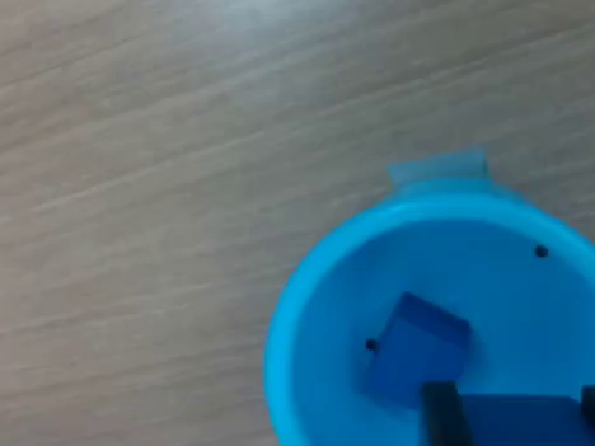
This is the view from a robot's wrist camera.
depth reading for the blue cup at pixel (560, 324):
25.1 cm
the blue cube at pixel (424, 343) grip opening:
2.7 cm
